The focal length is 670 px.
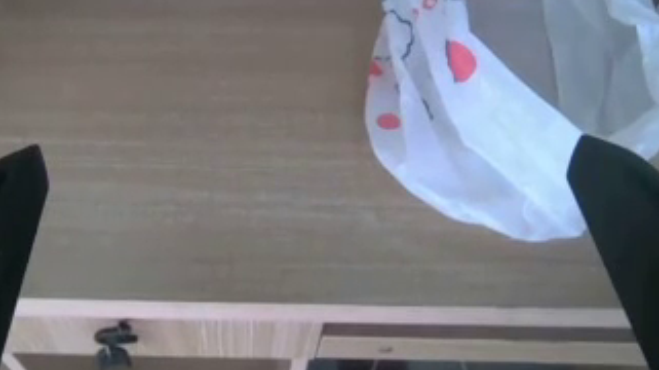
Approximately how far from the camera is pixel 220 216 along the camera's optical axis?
1.525ft

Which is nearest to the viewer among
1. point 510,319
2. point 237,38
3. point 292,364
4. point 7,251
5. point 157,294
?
point 7,251

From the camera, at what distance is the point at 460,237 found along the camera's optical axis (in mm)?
480

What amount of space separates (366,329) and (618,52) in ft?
0.906

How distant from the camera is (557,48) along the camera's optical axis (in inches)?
22.97

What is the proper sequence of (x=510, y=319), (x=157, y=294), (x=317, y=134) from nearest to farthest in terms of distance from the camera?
(x=157, y=294), (x=510, y=319), (x=317, y=134)

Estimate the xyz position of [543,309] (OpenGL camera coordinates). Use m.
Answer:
(0.134, -0.080, -0.459)

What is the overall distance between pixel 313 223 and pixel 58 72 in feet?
0.781

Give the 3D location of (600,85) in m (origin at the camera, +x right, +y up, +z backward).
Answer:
(0.198, 0.073, -0.539)

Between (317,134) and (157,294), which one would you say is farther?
(317,134)

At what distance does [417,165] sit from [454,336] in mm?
158

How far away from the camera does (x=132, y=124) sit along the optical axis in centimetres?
50.1

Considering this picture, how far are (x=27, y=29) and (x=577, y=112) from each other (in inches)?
17.37

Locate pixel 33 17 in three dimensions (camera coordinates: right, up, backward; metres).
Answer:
(-0.250, 0.141, -0.551)

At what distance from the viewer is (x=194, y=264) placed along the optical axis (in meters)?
0.440

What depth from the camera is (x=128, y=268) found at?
43.2 centimetres

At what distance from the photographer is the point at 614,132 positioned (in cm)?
50.7

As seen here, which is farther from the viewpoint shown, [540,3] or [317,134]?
[540,3]

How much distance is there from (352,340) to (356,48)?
0.235 metres

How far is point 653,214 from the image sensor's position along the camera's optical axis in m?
0.106

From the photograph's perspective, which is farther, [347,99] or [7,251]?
[347,99]

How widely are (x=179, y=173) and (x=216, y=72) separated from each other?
0.335 ft

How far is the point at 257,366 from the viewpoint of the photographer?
39.15 inches
